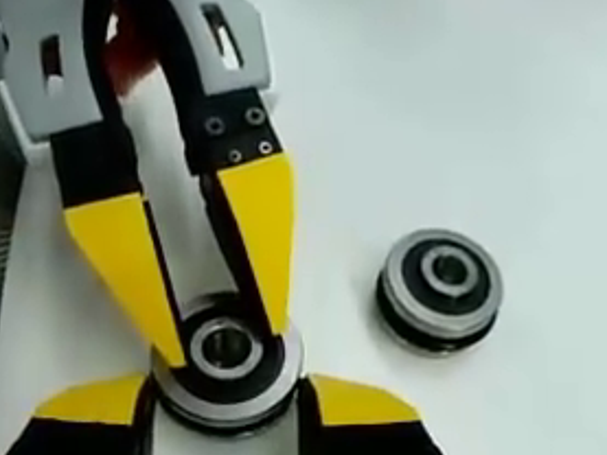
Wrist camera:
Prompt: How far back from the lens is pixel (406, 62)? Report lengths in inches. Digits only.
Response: 11.5

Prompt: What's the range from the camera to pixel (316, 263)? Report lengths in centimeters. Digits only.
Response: 17.1

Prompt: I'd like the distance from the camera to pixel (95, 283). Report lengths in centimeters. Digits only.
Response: 15.4

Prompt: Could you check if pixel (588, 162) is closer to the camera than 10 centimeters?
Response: no

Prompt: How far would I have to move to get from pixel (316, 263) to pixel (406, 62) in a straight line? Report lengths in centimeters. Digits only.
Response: 18.3

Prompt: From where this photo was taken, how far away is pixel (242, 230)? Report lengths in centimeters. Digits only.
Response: 12.2

